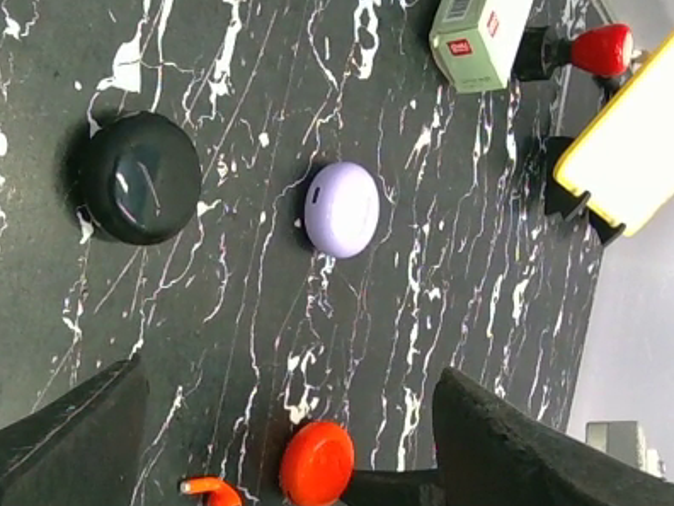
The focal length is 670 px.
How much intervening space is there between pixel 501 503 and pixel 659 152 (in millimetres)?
639

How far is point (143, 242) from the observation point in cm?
24.7

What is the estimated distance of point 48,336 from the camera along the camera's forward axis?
0.766 feet

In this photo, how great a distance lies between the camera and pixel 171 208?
249mm

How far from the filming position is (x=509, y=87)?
52.9cm

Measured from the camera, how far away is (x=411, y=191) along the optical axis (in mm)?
427

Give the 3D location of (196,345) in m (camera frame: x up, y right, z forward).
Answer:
(-0.041, -0.063, 0.294)

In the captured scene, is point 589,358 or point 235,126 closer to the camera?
point 235,126

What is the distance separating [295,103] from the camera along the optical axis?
1.078 ft

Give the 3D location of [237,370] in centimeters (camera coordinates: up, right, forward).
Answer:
(-5.7, -4.8, 31.7)

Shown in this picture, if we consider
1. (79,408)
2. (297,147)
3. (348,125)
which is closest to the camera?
(79,408)

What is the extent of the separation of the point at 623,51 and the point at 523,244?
0.174 m

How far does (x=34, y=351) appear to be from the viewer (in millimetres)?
230

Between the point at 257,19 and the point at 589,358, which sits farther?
the point at 589,358

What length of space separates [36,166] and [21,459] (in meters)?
0.162

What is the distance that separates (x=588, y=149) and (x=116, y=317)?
0.427 m

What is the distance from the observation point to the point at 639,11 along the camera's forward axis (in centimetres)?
74.4

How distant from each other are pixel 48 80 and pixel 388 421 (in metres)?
0.307

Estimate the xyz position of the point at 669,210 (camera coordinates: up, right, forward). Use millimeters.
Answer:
(49, 393, 817)

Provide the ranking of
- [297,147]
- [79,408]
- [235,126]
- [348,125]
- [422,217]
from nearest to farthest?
1. [79,408]
2. [235,126]
3. [297,147]
4. [348,125]
5. [422,217]

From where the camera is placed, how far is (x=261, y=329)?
328 mm

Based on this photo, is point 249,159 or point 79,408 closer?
point 79,408

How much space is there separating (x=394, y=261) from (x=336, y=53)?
0.135m
